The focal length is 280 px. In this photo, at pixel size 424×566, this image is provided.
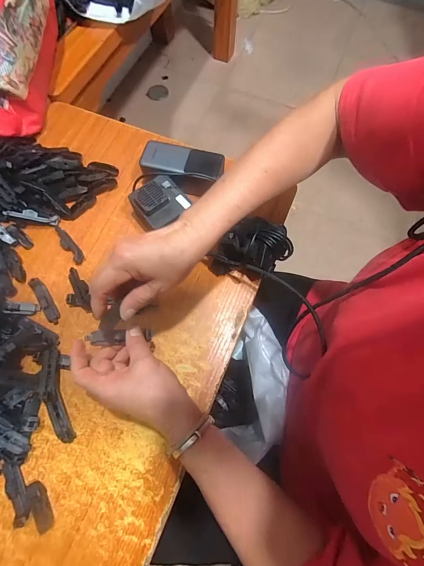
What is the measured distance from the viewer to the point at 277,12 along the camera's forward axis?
5.377 ft

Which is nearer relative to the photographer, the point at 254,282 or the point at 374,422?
the point at 374,422

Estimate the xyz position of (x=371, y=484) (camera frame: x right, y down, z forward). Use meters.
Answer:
(0.127, 0.160, 0.226)

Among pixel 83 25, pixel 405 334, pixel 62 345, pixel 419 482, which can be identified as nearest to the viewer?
pixel 419 482

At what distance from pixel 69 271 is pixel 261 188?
1.012ft

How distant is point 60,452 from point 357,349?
0.375 metres

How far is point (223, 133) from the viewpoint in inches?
55.40

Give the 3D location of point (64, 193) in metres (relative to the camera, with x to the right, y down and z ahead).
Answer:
(-0.244, -0.148, 0.470)

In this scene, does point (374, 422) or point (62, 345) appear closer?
point (374, 422)

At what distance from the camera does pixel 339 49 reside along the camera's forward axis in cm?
156.9

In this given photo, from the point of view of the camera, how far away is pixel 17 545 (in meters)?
0.329

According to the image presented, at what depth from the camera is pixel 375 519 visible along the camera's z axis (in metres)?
0.214

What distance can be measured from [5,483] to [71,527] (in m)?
0.096

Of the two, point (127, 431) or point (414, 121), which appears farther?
point (127, 431)

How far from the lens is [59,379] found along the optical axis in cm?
38.4

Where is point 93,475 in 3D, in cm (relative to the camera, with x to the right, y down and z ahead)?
(-14.7, 23.8, 35.1)

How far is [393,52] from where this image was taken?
1597mm

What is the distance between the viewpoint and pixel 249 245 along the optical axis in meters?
0.388

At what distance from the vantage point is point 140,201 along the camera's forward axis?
416 mm

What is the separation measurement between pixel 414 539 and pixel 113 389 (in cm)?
26.5

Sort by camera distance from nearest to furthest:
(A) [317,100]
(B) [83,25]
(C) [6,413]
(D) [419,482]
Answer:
(D) [419,482], (A) [317,100], (C) [6,413], (B) [83,25]

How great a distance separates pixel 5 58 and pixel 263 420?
0.685m

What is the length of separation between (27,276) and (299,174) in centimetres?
41.5
